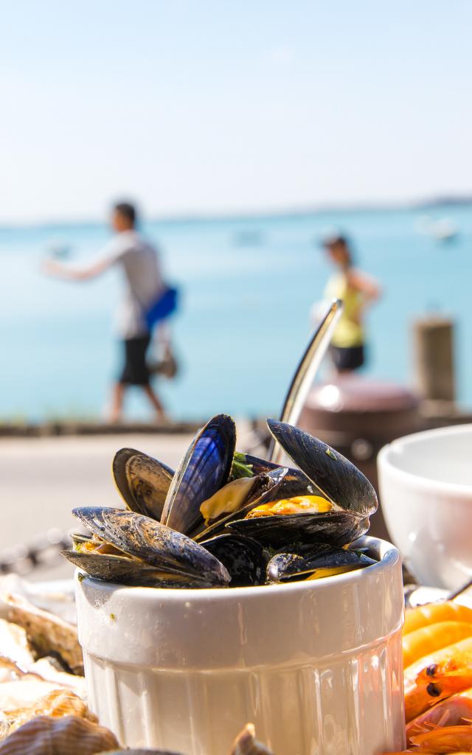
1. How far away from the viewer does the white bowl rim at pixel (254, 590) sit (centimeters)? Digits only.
37.3
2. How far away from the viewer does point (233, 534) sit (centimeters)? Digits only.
39.0
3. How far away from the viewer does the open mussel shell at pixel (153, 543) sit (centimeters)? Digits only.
38.2
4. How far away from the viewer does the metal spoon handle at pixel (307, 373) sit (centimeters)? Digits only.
48.6
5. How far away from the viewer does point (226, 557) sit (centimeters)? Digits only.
38.9
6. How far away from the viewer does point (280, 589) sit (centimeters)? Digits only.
37.3
